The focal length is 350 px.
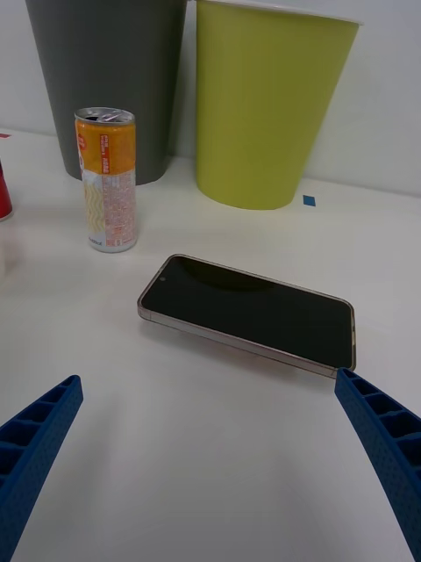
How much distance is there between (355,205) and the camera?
0.56 m

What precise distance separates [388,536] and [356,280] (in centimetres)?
25.0

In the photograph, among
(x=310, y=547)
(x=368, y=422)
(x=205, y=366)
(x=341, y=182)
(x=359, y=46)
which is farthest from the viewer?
(x=341, y=182)

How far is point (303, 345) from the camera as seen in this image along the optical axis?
0.24 m

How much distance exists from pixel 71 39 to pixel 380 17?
0.41m

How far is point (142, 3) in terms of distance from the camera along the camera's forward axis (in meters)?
0.36

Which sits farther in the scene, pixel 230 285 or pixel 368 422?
pixel 230 285

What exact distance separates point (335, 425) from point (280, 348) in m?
0.07

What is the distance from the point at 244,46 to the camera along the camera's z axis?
365 millimetres

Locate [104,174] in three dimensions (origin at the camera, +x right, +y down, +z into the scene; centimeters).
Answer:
(-9.4, -9.7, 30.9)

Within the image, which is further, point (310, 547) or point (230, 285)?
point (230, 285)

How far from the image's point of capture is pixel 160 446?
0.696ft

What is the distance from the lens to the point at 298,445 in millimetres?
223

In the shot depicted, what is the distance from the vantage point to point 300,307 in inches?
10.75

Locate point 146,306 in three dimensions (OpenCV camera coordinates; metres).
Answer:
(-0.046, 0.018, 0.253)

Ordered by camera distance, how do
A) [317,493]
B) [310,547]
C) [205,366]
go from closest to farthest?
[310,547] < [317,493] < [205,366]

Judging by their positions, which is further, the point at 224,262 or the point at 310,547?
the point at 224,262

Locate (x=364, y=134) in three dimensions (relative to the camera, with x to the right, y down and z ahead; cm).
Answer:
(26.0, -24.6, 57.1)

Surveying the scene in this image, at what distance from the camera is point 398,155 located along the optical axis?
584mm

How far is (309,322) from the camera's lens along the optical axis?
261mm

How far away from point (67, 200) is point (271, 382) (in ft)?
1.16

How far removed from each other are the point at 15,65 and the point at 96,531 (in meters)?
0.70

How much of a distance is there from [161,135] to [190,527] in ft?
1.56
